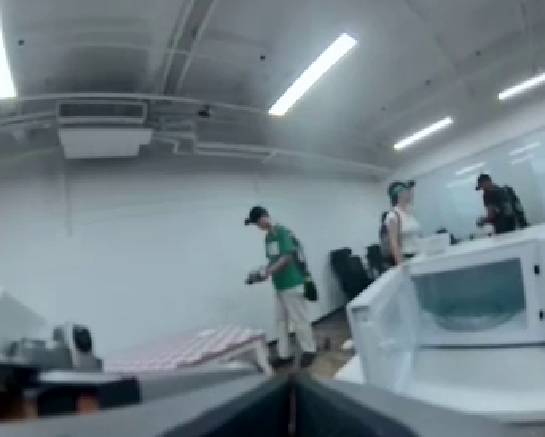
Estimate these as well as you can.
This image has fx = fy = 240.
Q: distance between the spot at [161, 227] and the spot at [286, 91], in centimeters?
218 cm
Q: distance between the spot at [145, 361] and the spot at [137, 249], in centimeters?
186 cm
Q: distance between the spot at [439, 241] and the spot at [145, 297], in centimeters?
296 cm
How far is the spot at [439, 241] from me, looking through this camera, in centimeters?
56 cm
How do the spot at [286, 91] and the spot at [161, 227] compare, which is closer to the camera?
The spot at [286, 91]
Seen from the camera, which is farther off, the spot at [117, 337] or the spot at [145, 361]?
The spot at [117, 337]
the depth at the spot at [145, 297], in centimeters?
260 cm
